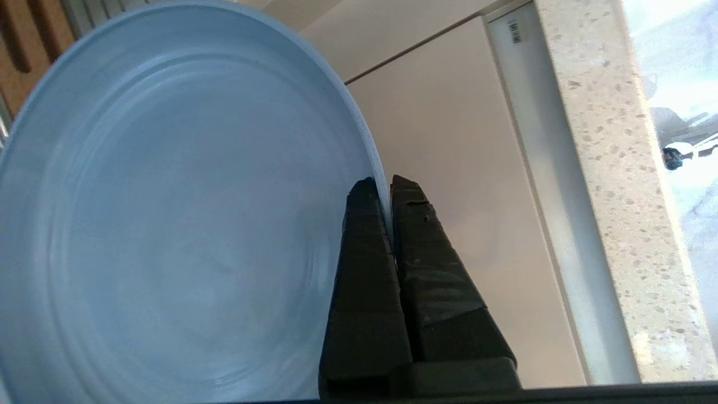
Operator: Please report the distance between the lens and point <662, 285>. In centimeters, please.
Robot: 21.3 cm.
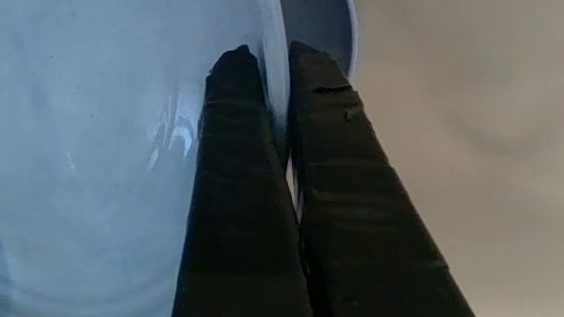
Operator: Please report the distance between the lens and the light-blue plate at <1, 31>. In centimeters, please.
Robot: 18.4 cm.
